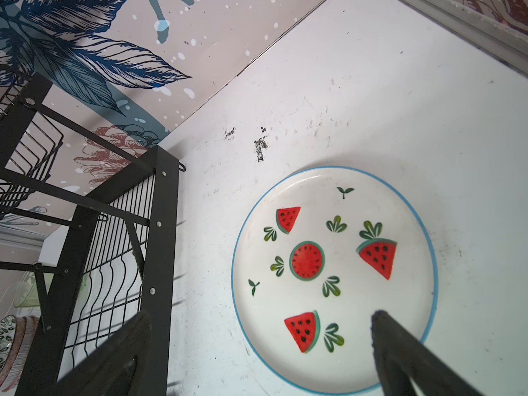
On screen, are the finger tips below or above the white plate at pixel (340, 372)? Above.
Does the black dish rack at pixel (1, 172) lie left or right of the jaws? Left.
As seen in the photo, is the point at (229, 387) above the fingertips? No.
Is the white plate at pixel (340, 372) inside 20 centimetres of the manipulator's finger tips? Yes.
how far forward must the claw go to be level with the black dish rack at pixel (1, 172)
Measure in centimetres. 14.5 centimetres.
